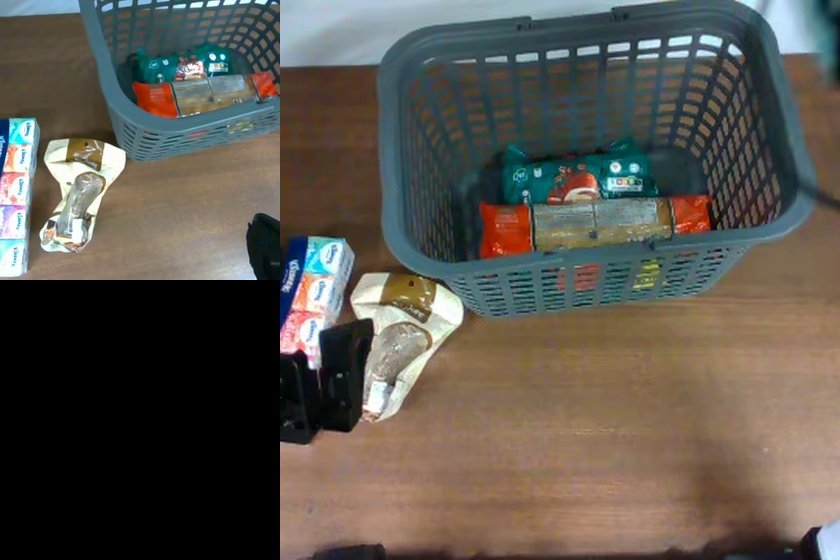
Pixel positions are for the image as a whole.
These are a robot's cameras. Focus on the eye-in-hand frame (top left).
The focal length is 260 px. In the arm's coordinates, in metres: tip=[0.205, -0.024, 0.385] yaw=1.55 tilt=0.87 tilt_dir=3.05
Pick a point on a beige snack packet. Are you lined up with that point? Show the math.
Beige snack packet: pixel (77, 194)
Going straight down, the gripper lands at: (103, 245)
Gap right in the picture: about -0.049 m
Gap up in the picture: about 0.082 m
Picture right, in the arm's axes = (cos(yaw), sin(yaw)) = (cos(1.55), sin(1.55)) = (0.021, 1.000)
Picture up, in the arm's axes = (-sin(yaw), cos(yaw)) = (-1.000, 0.021)
Move = gap right * picture right + gap up * picture up = -0.049 * (0.021, 1.000) + 0.082 * (-1.000, 0.021) = (-0.083, -0.047) m
Target = tip + move = (0.205, -0.024) + (-0.083, -0.047) = (0.122, -0.071) m
Distance to move = sqrt((-0.083)^2 + (-0.047)^2) = 0.095 m
Lined up (within 0.02 m)? 0.095 >= 0.02, so no
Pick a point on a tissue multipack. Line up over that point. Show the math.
Tissue multipack: pixel (11, 194)
Going straight down, the gripper lands at: (103, 245)
Gap right in the picture: about -0.158 m
Gap up in the picture: about 0.075 m
Picture right, in the arm's axes = (cos(yaw), sin(yaw)) = (cos(1.55), sin(1.55)) = (0.021, 1.000)
Picture up, in the arm's axes = (-sin(yaw), cos(yaw)) = (-1.000, 0.021)
Move = gap right * picture right + gap up * picture up = -0.158 * (0.021, 1.000) + 0.075 * (-1.000, 0.021) = (-0.078, -0.156) m
Target = tip + move = (0.205, -0.024) + (-0.078, -0.156) = (0.127, -0.180) m
Distance to move = sqrt((-0.078)^2 + (-0.156)^2) = 0.174 m
Already lined up (within 0.02 m)? 0.174 >= 0.02, so no
